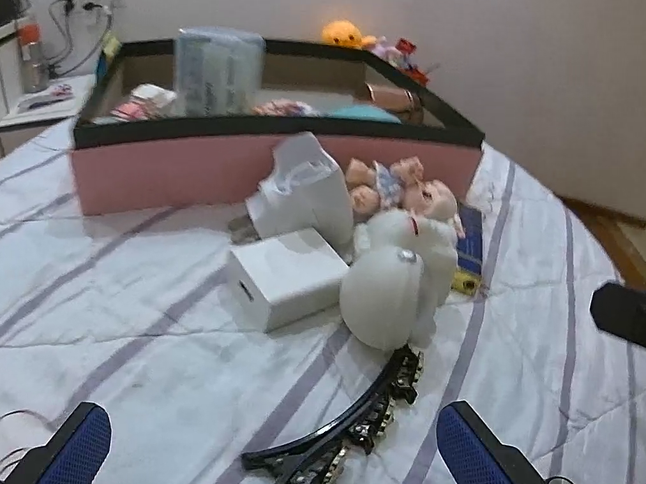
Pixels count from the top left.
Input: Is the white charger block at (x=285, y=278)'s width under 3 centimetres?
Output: No
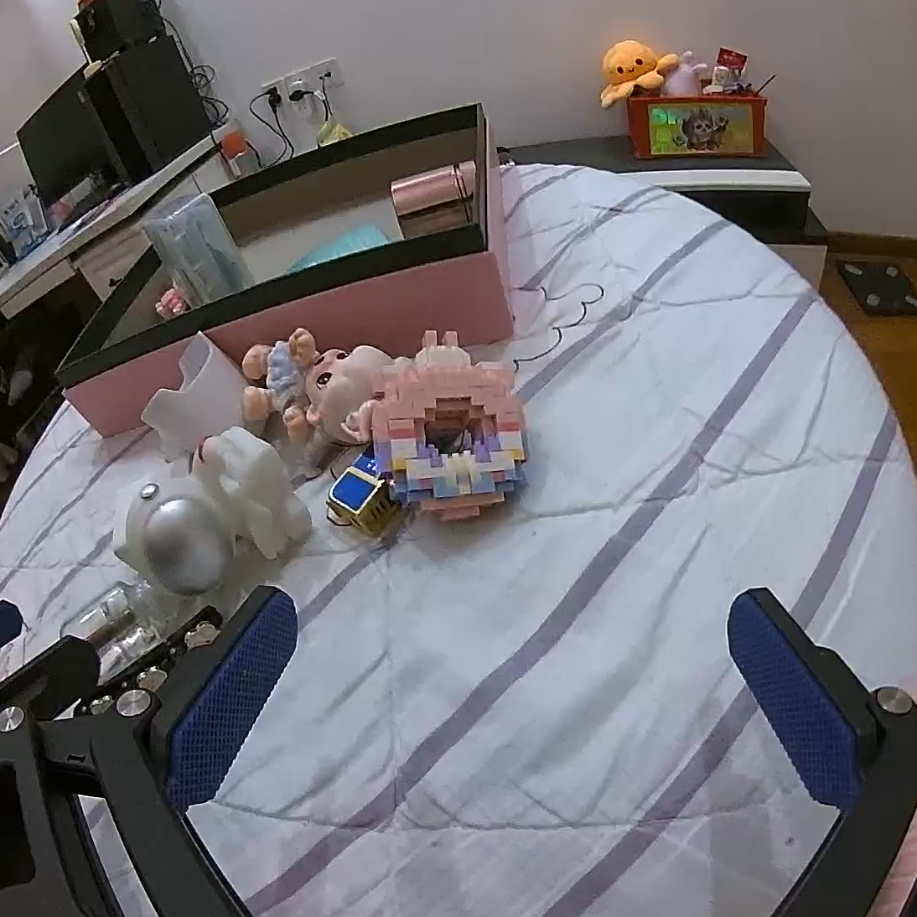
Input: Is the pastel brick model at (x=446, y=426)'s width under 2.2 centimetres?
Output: No
